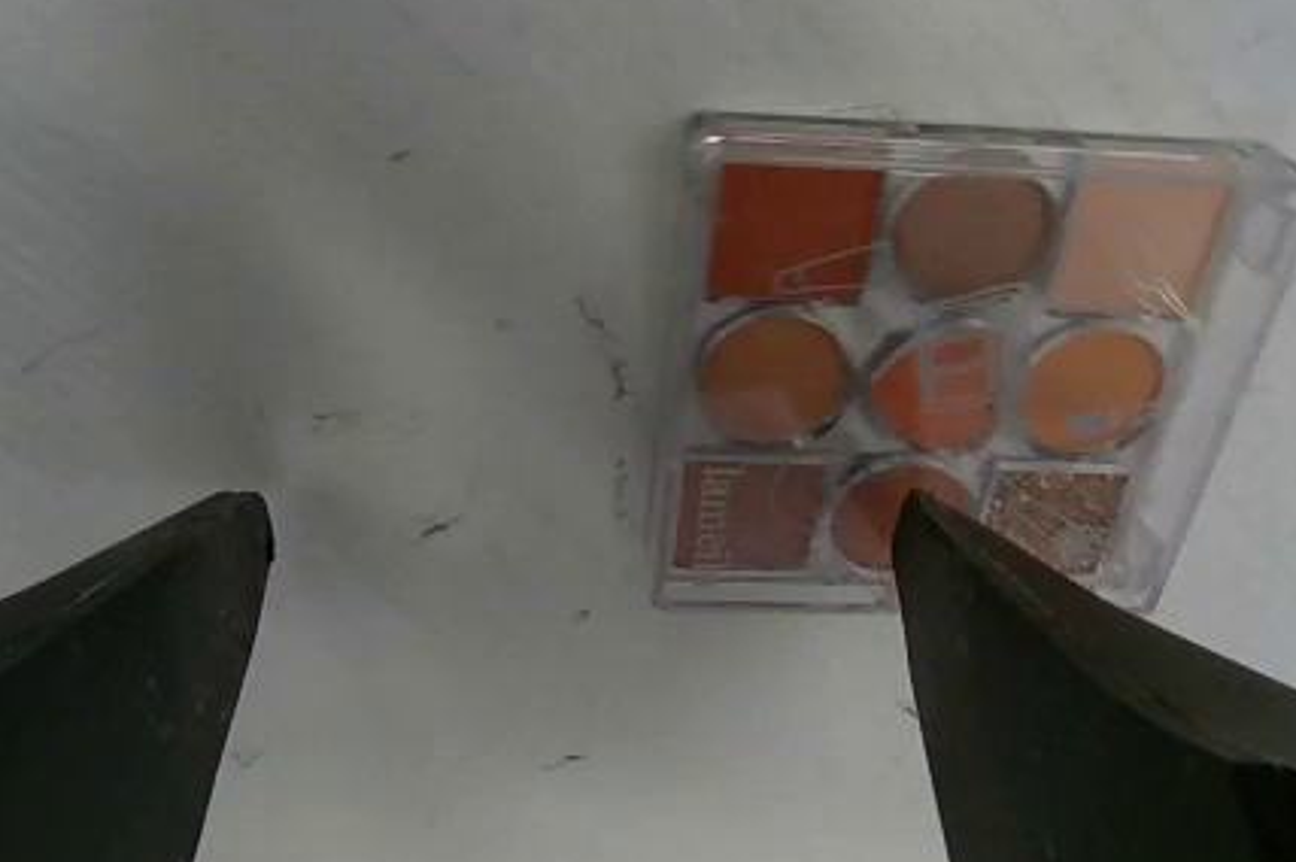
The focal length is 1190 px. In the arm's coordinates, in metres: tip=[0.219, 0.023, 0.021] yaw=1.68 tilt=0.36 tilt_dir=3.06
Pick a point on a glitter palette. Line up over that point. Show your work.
Glitter palette: at (1009, 323)
Where the gripper would land: (576, 467)
Gap right in the image ≈ 0.055 m
Gap up in the image ≈ 0.022 m
Image right, in the arm's axes = (cos(yaw), sin(yaw)) = (cos(1.68), sin(1.68)) = (-0.109, 0.994)
Image up, in the arm's axes = (-sin(yaw), cos(yaw)) = (-0.994, -0.109)
Move = gap right × image right + gap up × image up = 0.055 × (-0.109, 0.994) + 0.022 × (-0.994, -0.109) = (-0.028, 0.052) m
New position = tip + move = (0.219, 0.023) + (-0.028, 0.052) = (0.191, 0.075) m
Length of the move = √((-0.028)² + 0.052²) = 0.059 m
Lined up already (within 0.02 m)? 0.059 ≥ 0.02, so no
